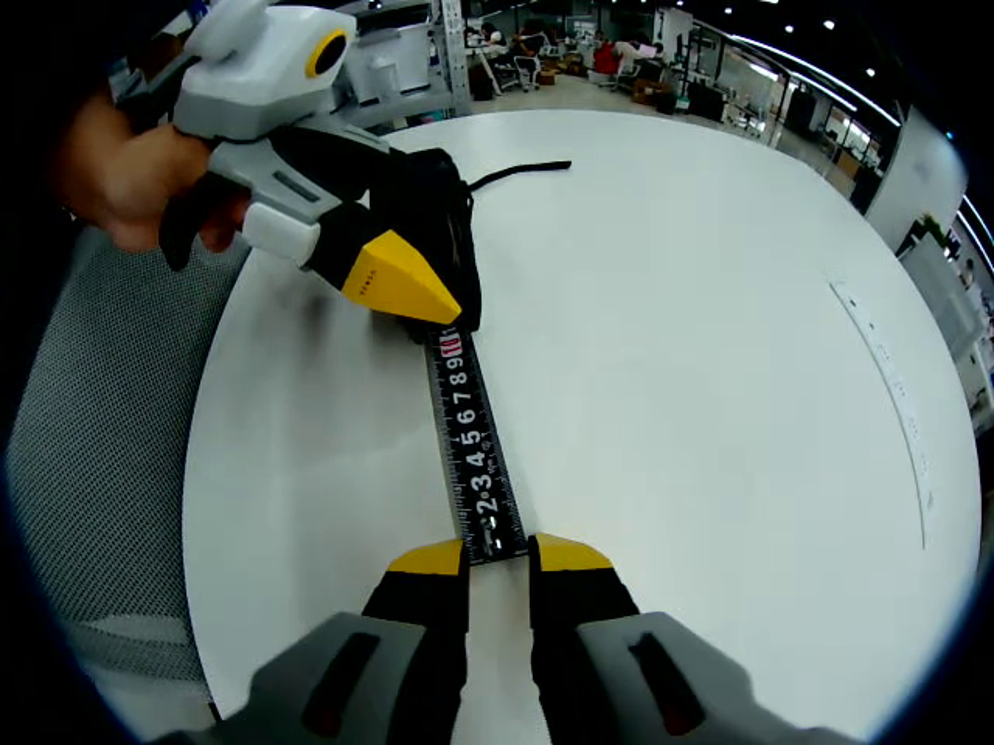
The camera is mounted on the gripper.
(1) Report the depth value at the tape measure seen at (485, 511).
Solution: I'd estimate 11.7 cm.
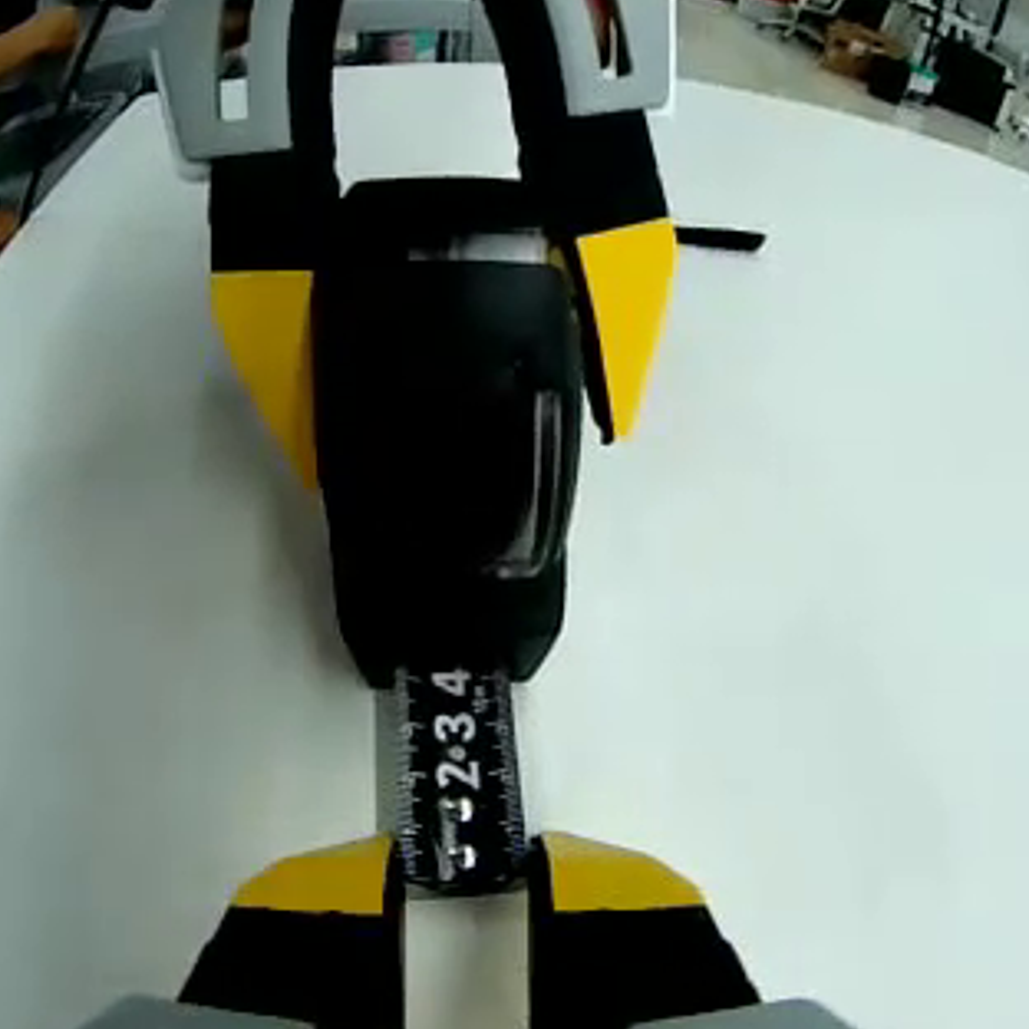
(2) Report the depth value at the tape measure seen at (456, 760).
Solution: I'd estimate 12.4 cm.
